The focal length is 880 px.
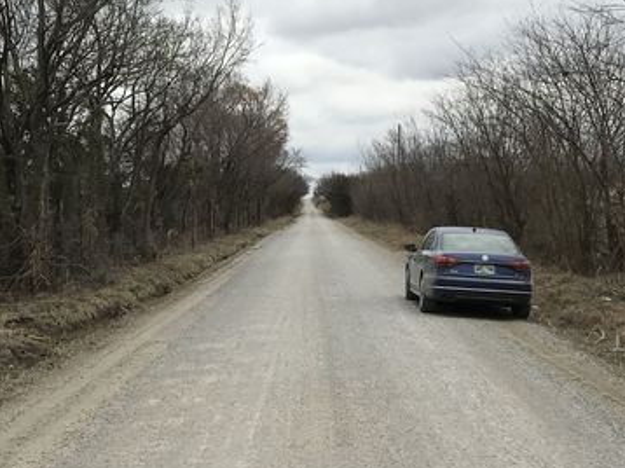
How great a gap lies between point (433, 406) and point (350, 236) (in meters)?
54.3

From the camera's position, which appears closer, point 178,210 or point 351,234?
point 178,210

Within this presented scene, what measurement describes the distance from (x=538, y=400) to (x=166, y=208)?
3046cm

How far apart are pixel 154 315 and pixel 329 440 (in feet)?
33.8

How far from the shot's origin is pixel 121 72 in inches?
892

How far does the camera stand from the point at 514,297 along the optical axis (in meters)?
16.0

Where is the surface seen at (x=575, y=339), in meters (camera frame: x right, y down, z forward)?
(3.80, 1.51, 13.59)

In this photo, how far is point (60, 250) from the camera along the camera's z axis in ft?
68.3

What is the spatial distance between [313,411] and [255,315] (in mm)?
7756

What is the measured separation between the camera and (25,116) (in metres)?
18.4

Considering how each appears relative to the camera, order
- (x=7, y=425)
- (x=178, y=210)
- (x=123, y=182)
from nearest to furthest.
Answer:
(x=7, y=425) < (x=123, y=182) < (x=178, y=210)

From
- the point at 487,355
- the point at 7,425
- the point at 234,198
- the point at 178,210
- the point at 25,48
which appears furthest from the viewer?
the point at 234,198

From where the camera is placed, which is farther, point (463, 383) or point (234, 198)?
point (234, 198)

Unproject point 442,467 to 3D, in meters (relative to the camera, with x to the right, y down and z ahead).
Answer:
(0.88, 1.60, 6.44)

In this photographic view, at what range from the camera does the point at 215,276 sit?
88.6ft

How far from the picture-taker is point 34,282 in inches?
733

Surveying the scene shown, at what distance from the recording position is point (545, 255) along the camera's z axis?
26.7 meters

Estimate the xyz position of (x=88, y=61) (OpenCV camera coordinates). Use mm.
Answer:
(-5500, -4208, 20930)

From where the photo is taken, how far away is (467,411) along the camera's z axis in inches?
328

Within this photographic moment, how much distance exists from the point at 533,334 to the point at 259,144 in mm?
41985

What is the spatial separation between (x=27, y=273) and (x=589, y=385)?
12.4m

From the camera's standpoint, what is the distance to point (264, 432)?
733cm

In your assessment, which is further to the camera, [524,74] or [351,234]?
[351,234]
